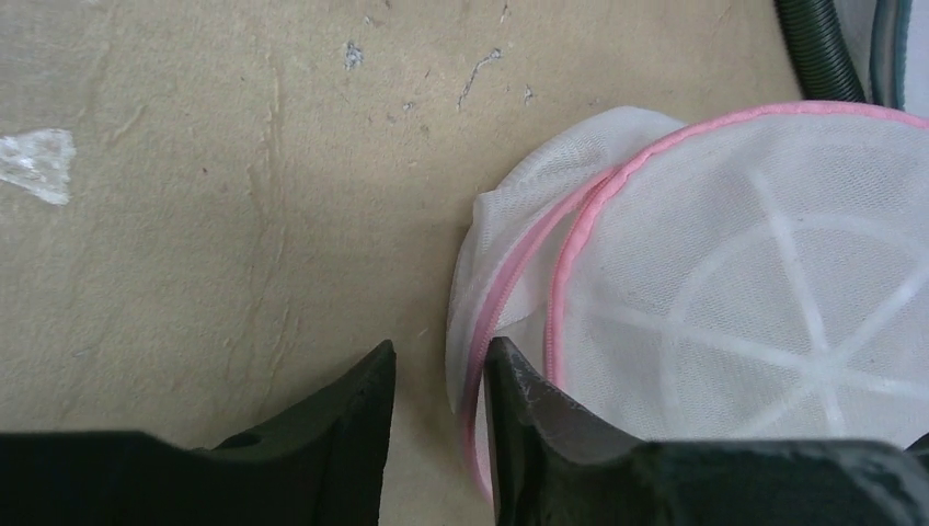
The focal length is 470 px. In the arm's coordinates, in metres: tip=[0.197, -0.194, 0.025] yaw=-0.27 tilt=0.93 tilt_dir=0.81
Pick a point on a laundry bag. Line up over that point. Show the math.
Laundry bag: at (695, 258)
Going straight down, the gripper lands at: (446, 347)
Error right in the picture ≈ 0.058 m
Error up in the picture ≈ 0.029 m
Picture right, in the arm's axes = (cos(yaw), sin(yaw)) = (cos(-0.27), sin(-0.27)) = (0.964, -0.267)
Picture up, in the arm's axes = (-sin(yaw), cos(yaw)) = (0.267, 0.964)
Move = error right × picture right + error up × picture up = 0.058 × (0.964, -0.267) + 0.029 × (0.267, 0.964) = (0.064, 0.012) m
Goal = tip + move = (0.197, -0.194) + (0.064, 0.012) = (0.261, -0.182) m
Distance to move = √(0.064² + 0.012²) = 0.065 m
Lined up before moving (within 0.02 m)? 0.065 ≥ 0.02, so no
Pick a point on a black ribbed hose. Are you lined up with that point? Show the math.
Black ribbed hose: at (830, 55)
Going straight down, the gripper lands at: (446, 347)
Error right in the picture ≈ 0.261 m
Error up in the picture ≈ 0.149 m
Picture right, in the arm's axes = (cos(yaw), sin(yaw)) = (cos(-0.27), sin(-0.27)) = (0.964, -0.267)
Picture up, in the arm's axes = (-sin(yaw), cos(yaw)) = (0.267, 0.964)
Move = error right × picture right + error up × picture up = 0.261 × (0.964, -0.267) + 0.149 × (0.267, 0.964) = (0.291, 0.074) m
Goal = tip + move = (0.197, -0.194) + (0.291, 0.074) = (0.488, -0.120) m
Distance to move = √(0.291² + 0.074²) = 0.300 m
Lined up (within 0.02 m)? 0.300 ≥ 0.02, so no
